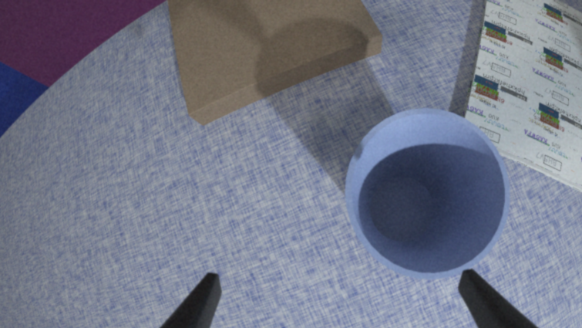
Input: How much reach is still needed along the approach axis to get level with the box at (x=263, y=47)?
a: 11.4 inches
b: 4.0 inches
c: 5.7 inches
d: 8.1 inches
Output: d
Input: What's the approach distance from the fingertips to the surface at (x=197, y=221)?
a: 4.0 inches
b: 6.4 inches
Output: b
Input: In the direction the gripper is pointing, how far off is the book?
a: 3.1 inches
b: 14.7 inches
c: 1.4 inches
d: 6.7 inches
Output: d
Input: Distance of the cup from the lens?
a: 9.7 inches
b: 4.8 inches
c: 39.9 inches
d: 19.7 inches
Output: a
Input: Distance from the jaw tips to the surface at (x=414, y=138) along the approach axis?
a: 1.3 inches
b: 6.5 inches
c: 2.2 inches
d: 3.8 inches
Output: d
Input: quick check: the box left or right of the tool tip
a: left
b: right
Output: a
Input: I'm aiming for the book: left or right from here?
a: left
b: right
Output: b
